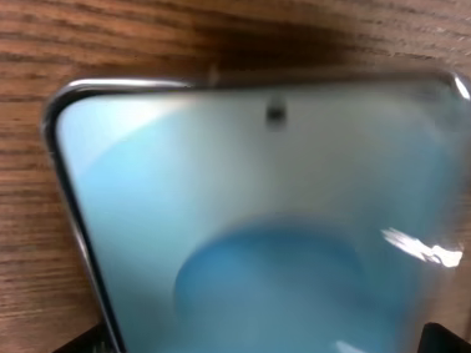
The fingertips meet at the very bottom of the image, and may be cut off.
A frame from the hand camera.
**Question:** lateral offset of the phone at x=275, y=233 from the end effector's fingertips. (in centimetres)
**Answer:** right by 0.1 cm

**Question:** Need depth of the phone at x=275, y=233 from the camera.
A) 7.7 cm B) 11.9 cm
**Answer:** A

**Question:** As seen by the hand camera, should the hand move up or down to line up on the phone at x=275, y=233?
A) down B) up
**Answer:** B

